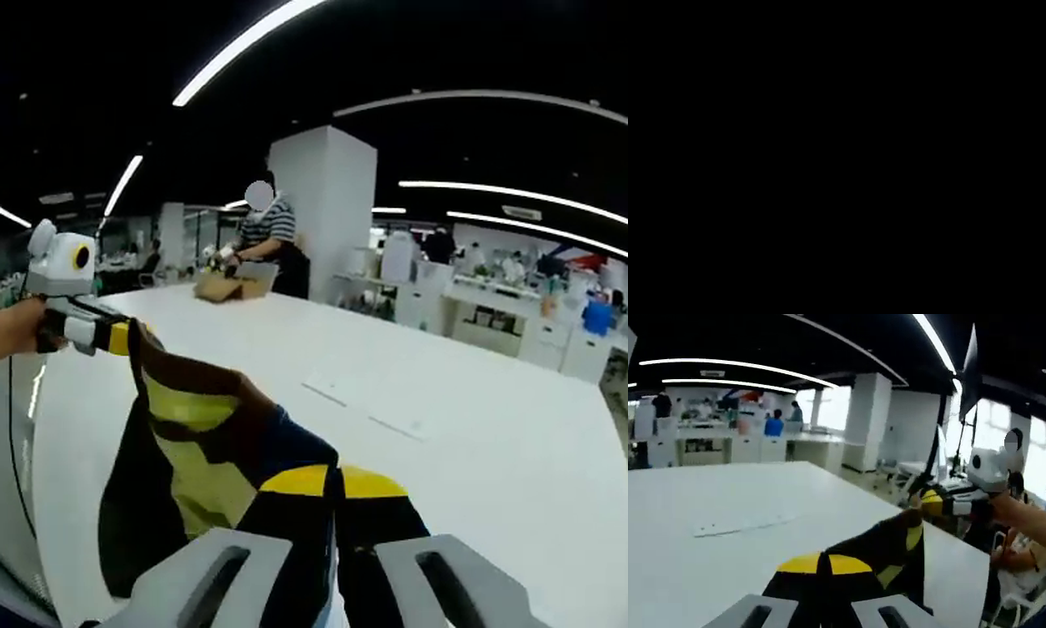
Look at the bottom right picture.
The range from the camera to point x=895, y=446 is 4.71 m.
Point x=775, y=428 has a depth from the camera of 2.48 m.
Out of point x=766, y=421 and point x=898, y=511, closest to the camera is point x=898, y=511.
